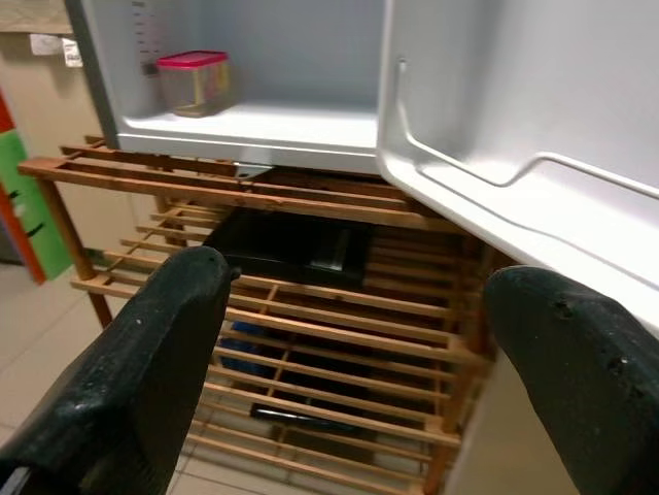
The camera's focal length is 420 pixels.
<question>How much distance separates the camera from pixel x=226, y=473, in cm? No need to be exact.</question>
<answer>83 centimeters</answer>
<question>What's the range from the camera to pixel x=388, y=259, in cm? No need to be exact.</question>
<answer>60 centimeters</answer>
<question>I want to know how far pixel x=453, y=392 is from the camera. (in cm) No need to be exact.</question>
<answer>55 centimeters</answer>
